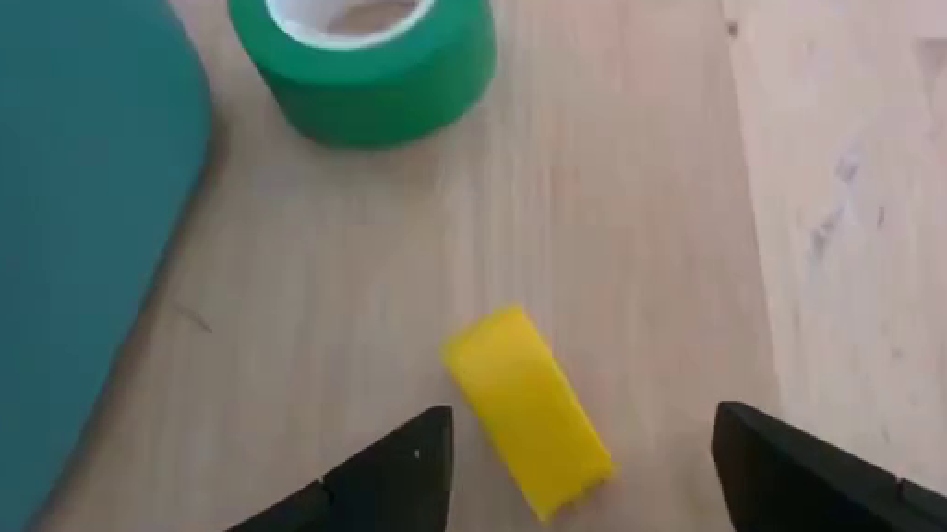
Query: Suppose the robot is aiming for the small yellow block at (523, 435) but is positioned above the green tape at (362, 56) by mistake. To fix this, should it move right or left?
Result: right
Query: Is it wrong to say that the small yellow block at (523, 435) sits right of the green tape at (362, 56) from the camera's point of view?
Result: no
